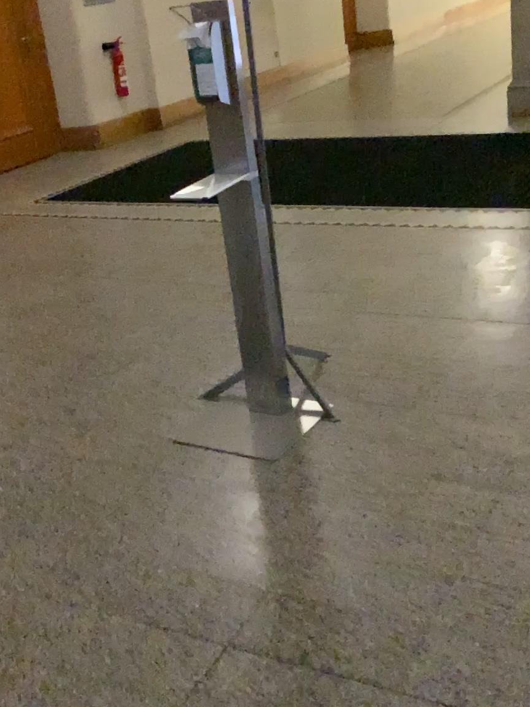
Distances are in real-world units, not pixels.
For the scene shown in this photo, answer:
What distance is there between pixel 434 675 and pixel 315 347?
5.89ft

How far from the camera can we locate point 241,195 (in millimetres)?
3027

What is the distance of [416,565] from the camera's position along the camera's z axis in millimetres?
2438

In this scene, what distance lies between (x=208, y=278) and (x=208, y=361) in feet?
3.31

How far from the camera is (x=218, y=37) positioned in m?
2.76

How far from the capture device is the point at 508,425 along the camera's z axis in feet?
9.92

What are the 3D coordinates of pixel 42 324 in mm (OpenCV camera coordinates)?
(-989, -129, 4337)

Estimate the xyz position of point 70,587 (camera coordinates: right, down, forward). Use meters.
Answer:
(-0.49, 0.59, 2.51)

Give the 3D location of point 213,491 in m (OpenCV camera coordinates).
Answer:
(-0.15, 0.40, 2.87)

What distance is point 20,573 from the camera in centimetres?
259

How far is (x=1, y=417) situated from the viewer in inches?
138

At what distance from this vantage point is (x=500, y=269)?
4.34 metres

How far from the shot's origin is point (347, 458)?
295cm

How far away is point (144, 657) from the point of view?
2239 mm
